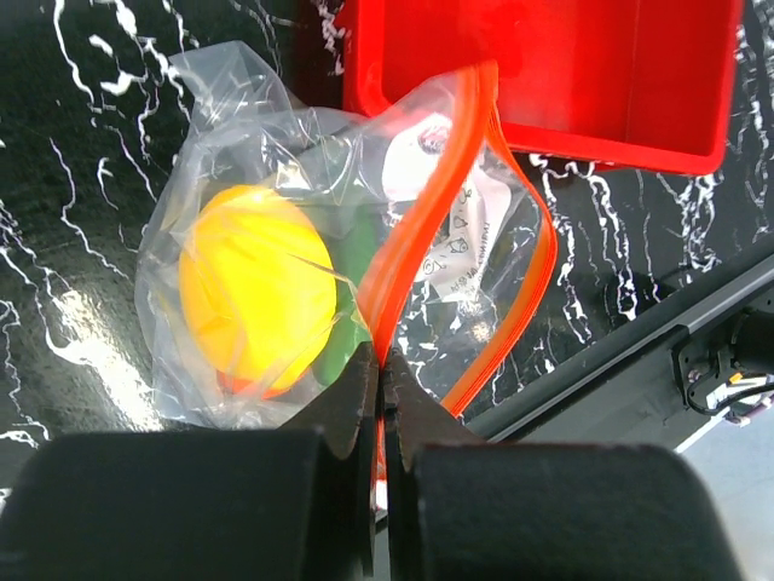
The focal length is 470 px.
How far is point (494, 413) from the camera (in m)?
0.394
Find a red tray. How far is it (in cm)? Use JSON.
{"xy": [617, 81], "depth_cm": 39.5}
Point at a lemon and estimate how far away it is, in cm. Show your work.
Position in the image: (256, 269)
Edge pixels: (208, 361), (304, 216)
Apparent size = sqrt((304 - 208)^2 + (361 - 216)^2) = 174 px
Real size ≈ 7.7 cm
Depth = focal length * real size / apparent size = 470 * 7.7 / 174 = 20.8 cm
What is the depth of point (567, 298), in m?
0.408
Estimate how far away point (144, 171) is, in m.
0.267
